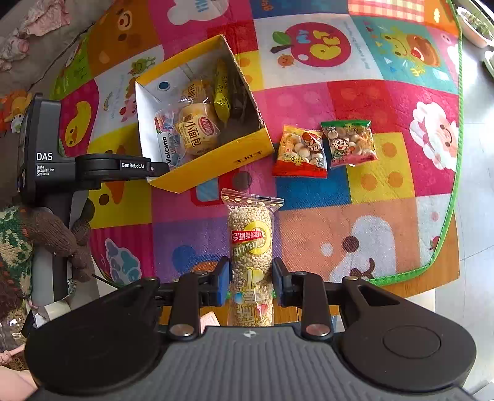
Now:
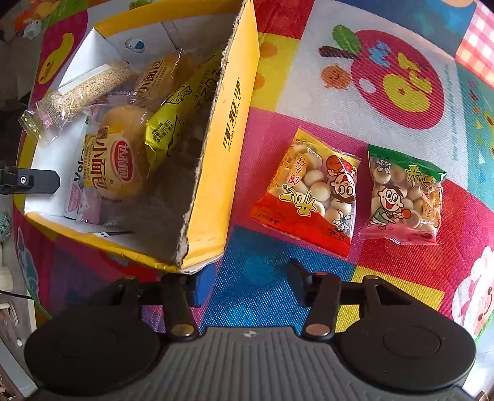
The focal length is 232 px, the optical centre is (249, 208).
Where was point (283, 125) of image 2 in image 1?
[272, 92]
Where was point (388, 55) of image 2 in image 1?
[307, 35]
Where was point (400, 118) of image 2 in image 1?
[327, 64]
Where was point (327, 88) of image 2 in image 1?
[284, 68]
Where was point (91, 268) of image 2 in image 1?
[190, 218]
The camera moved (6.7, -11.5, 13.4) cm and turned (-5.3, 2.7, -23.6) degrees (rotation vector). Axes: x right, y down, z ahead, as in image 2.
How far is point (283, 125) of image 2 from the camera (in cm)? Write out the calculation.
Match in image 1: (272, 92)
Lens distortion: too large to triangulate
Estimated depth ≈ 17.9 cm
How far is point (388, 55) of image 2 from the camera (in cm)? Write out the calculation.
Match in image 1: (307, 35)
Lens distortion: too large to triangulate
Estimated depth ≈ 17.2 cm
